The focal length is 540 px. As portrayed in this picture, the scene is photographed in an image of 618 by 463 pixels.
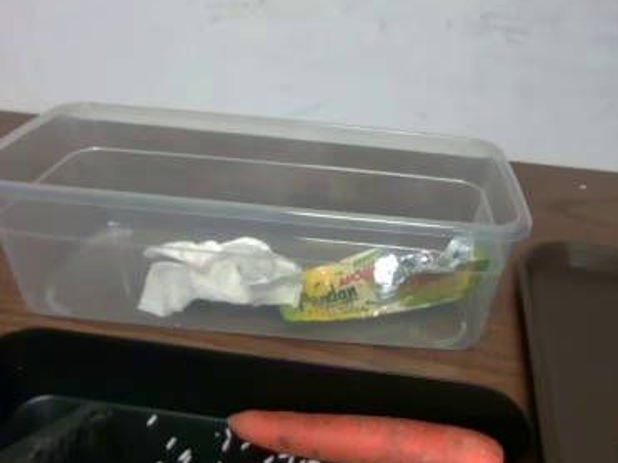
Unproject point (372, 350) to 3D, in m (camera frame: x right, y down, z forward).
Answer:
(0.041, 0.076, 0.343)

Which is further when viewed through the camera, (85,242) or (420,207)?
(420,207)

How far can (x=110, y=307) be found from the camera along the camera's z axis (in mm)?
353

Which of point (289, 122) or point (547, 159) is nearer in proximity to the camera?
point (289, 122)

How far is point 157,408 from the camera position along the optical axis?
11.89 inches

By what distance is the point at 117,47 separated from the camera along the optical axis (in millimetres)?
613

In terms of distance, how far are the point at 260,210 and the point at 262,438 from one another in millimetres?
116

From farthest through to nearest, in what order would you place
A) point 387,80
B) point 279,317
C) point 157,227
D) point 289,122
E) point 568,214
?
point 387,80
point 568,214
point 289,122
point 279,317
point 157,227

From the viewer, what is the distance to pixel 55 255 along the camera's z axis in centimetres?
33.2

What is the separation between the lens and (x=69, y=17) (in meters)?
0.604

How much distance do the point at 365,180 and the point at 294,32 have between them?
240 mm

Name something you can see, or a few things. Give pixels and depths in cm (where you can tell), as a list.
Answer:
- orange carrot [370,445]: 25.6 cm
- clear tub [242,164]
- crumpled wrapper [382,278]: 31.0 cm

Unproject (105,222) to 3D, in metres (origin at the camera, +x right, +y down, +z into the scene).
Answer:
(-0.109, -0.005, 0.310)

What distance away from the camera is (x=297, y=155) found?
41.2cm

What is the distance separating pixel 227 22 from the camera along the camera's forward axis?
22.82 inches

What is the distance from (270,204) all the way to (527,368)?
8.93 inches

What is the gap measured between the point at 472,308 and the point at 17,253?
270 mm

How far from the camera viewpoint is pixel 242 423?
279mm
